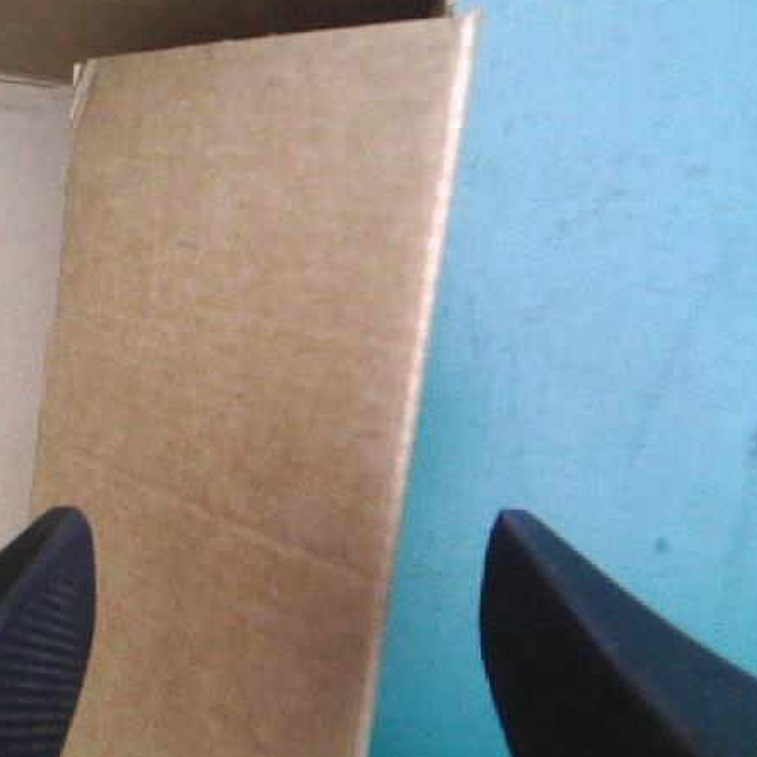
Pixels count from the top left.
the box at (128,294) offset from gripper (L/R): 0.033 m left
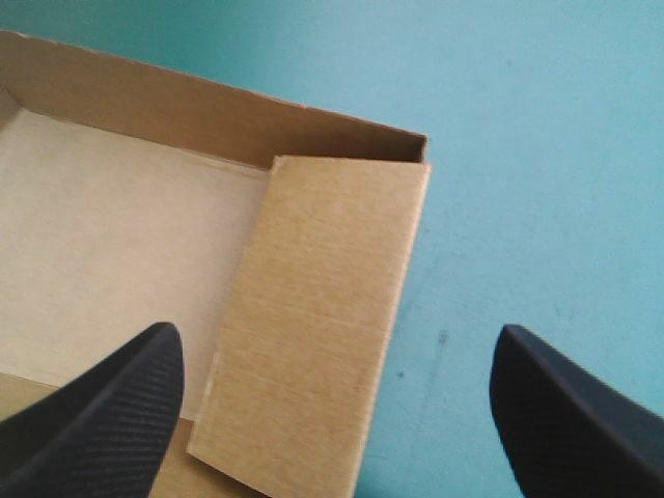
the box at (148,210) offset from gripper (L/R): 0.126 m left
